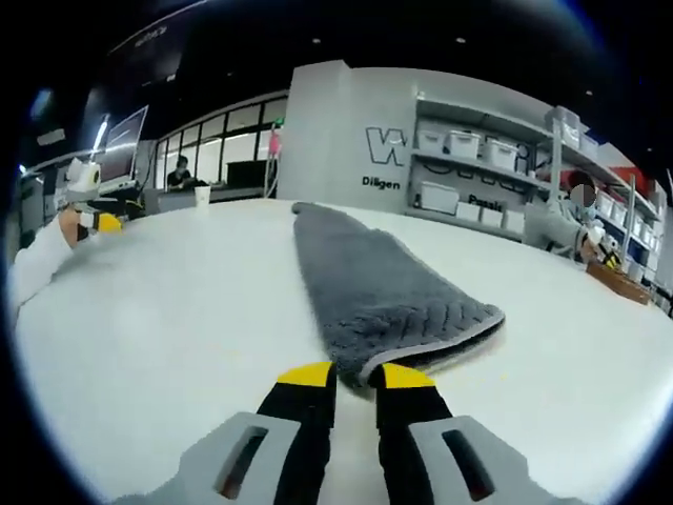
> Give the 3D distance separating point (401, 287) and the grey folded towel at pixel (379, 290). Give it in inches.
Estimated: 1.0 inches.
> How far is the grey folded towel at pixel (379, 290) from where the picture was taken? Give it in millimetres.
The depth is 202 millimetres.
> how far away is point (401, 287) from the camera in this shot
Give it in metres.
0.212 metres.
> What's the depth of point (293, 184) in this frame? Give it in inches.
It's 106.6 inches away.
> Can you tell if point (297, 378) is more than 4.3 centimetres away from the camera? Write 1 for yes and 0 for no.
1
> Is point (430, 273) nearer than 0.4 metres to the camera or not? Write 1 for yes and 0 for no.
1
